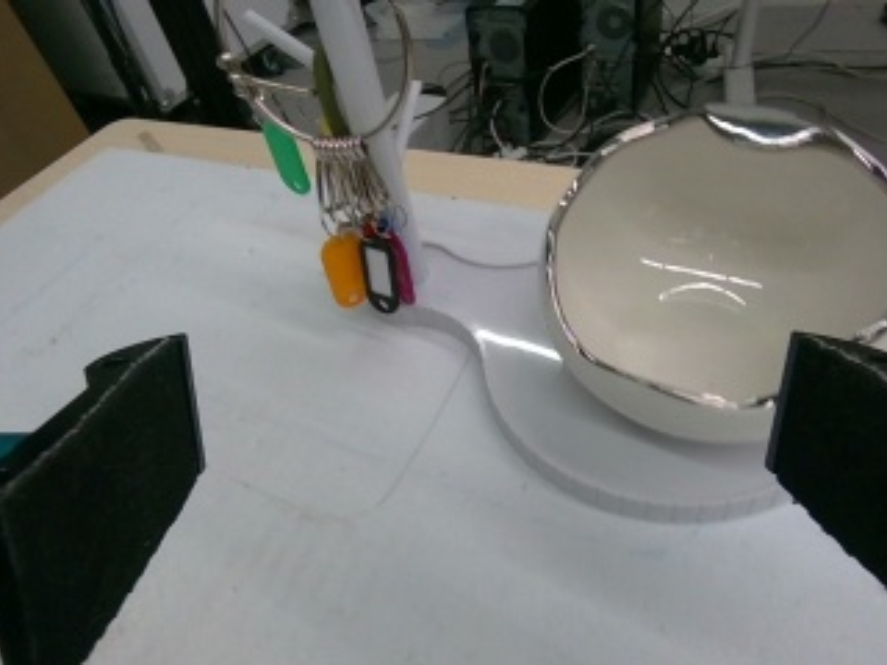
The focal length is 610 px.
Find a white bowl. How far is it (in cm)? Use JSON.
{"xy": [735, 234], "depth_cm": 26.5}
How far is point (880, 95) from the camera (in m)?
1.49
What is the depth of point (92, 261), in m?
0.46
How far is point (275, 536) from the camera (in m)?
0.28
